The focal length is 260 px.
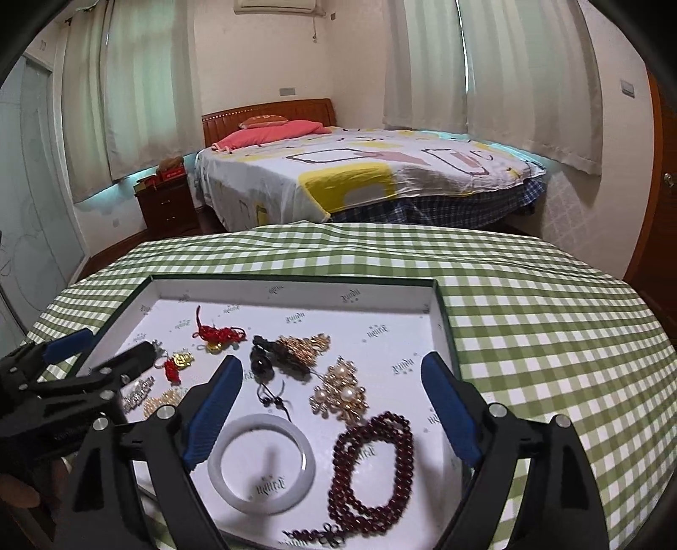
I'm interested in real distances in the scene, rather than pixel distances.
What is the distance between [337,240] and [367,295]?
7.39 inches

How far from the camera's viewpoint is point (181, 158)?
1.696 m

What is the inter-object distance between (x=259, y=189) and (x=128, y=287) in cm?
40.8

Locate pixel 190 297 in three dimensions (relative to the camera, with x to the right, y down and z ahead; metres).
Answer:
(-0.166, 0.008, 0.278)

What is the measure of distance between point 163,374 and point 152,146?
236.8 cm

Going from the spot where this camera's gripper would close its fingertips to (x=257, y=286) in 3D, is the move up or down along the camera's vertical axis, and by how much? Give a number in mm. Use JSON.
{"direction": "up", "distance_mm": 41}

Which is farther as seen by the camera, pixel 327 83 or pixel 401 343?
pixel 327 83

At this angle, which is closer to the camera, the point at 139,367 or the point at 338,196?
the point at 139,367

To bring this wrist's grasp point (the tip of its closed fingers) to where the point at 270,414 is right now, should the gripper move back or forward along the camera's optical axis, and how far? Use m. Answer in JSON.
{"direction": "forward", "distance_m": 0.037}

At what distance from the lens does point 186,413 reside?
7.2 centimetres

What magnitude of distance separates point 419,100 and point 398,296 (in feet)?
6.157

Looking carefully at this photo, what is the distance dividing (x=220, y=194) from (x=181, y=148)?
1240mm

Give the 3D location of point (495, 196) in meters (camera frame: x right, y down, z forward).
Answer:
(0.628, -0.355, 0.792)

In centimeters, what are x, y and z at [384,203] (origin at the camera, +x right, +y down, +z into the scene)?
(11.9, -19.1, 53.9)

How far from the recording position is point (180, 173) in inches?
66.11

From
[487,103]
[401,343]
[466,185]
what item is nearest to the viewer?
[401,343]

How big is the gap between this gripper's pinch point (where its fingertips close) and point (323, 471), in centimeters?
7.4

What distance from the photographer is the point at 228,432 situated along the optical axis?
0.485ft

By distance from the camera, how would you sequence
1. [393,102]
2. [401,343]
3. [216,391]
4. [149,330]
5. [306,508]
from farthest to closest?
[393,102] > [149,330] > [401,343] > [306,508] > [216,391]

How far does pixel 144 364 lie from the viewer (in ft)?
0.421

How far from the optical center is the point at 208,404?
0.080 metres

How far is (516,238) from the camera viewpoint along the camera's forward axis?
39.3 centimetres

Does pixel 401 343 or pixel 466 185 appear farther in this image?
pixel 466 185

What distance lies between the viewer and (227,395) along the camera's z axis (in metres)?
0.096

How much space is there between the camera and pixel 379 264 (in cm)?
29.1

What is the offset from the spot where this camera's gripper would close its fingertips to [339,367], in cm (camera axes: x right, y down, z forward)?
(0.5, 1.6, 4.5)

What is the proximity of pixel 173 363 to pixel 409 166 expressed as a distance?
606 millimetres
